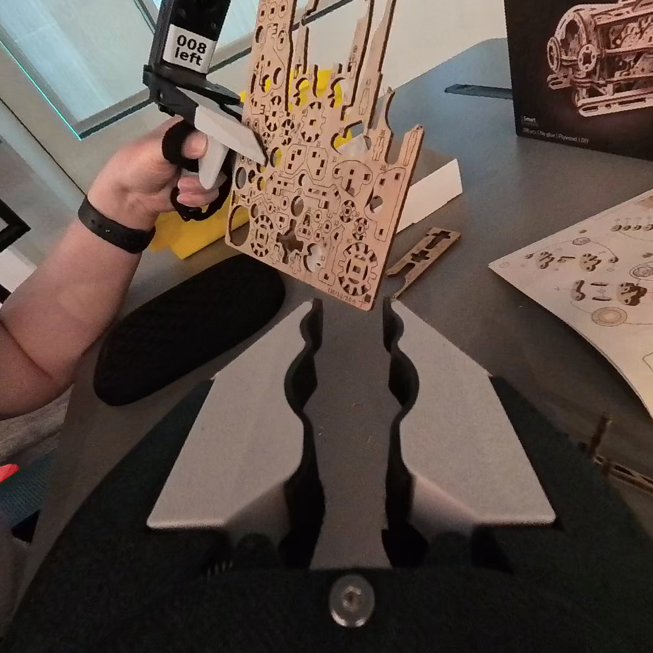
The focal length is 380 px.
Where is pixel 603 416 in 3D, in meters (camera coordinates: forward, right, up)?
(0.165, 0.129, -0.042)

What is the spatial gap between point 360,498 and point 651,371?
147 mm

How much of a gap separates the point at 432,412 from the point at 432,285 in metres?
0.210

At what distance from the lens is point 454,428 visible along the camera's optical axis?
0.078 meters

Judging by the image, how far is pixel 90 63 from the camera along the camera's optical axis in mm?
2308

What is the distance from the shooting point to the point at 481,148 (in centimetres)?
39.9

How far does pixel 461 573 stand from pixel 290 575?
24 millimetres

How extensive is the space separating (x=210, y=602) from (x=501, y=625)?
3.7 centimetres

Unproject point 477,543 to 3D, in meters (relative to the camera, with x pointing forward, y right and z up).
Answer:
(0.061, 0.026, -0.037)

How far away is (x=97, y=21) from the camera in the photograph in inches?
87.97

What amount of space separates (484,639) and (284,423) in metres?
0.051

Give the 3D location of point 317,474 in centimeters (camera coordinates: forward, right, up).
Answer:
(20.5, -0.4, -8.1)

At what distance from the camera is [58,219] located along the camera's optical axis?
7.937 feet

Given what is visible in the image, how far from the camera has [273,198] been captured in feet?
0.898

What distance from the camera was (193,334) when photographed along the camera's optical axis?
0.336 m

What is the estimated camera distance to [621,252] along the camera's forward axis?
0.705 feet

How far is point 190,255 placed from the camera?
501mm
